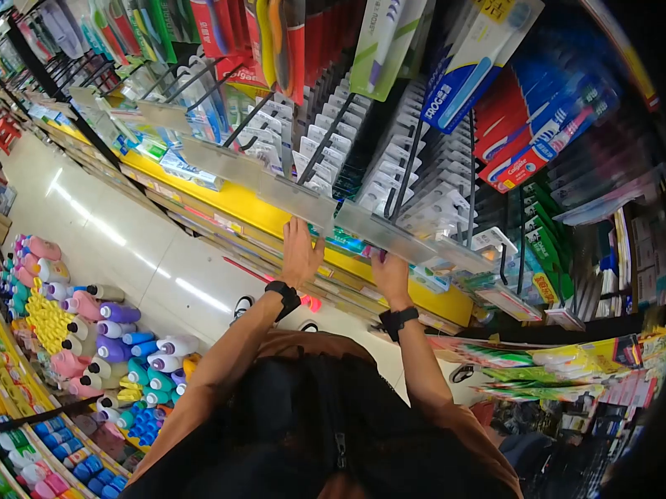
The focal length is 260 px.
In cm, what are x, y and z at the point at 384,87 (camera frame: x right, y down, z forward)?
(5.6, -15.7, 21.2)

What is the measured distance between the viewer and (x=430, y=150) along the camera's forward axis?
1.347ft

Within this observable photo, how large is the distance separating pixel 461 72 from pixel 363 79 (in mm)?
100

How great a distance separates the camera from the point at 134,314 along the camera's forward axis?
1.06 m

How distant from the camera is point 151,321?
1.15 meters

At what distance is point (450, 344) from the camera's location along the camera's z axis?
0.69m

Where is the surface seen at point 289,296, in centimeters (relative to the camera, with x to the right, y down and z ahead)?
(-7.7, 8.3, 44.5)

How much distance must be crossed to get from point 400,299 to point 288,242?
0.829ft

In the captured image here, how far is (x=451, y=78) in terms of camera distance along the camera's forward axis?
192 millimetres

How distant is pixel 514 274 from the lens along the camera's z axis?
414 mm

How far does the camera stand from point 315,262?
491 millimetres

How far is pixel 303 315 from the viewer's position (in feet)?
4.26

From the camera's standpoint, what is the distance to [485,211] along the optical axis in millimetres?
513

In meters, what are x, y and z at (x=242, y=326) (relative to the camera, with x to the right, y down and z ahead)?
(-0.137, 0.121, 0.365)

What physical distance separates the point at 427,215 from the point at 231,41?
366 mm

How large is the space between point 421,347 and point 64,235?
2.07 m
